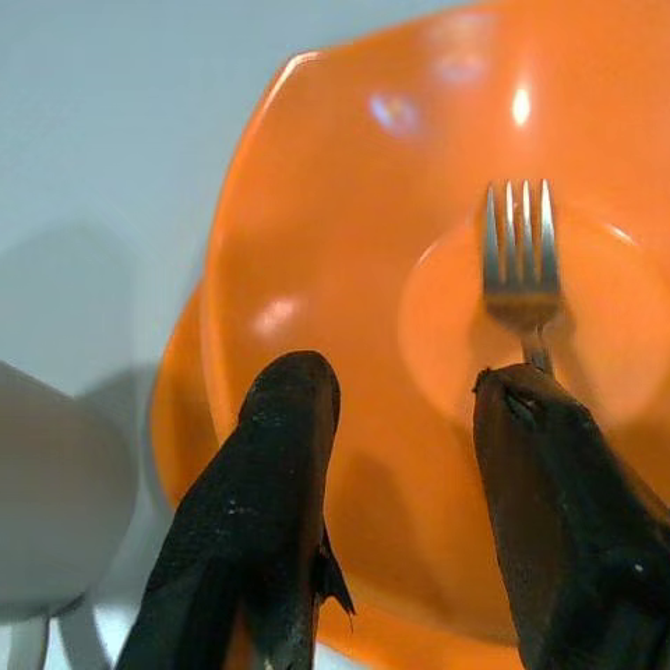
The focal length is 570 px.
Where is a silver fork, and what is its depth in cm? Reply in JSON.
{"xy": [522, 289], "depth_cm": 18.7}
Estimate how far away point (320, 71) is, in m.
0.172
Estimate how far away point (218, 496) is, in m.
0.064
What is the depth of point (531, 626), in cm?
7.1
